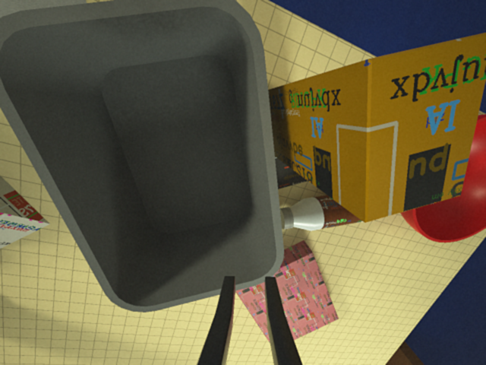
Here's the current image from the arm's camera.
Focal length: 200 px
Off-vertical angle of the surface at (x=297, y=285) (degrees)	90
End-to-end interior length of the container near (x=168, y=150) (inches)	8.2
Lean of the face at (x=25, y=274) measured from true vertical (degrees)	90
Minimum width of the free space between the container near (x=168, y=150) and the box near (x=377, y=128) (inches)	0.6
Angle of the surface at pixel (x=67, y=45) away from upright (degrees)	0
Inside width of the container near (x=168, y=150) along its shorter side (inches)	5.6
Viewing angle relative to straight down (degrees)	22
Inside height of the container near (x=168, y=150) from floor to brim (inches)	4.5
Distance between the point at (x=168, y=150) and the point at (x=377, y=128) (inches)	8.8
